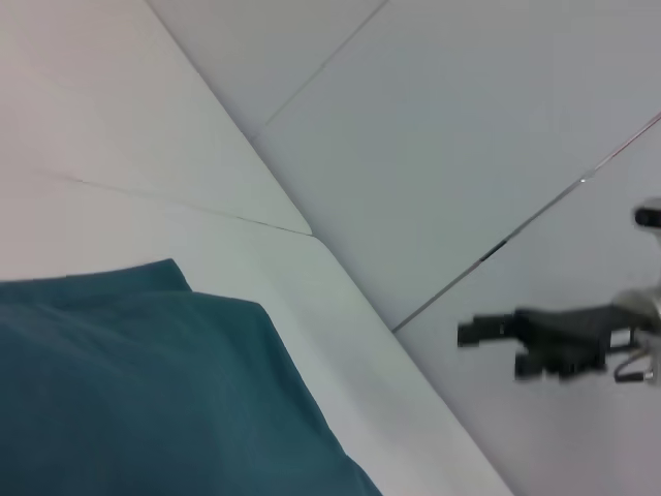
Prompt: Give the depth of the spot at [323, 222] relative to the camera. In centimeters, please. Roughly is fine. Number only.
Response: 94

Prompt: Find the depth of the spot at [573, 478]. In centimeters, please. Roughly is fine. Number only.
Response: 79

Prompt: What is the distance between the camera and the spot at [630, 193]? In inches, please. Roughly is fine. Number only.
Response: 30

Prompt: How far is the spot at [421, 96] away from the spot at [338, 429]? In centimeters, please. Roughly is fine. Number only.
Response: 50

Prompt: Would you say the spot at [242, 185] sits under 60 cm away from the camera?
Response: no

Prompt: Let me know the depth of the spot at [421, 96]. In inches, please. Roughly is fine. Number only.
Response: 34

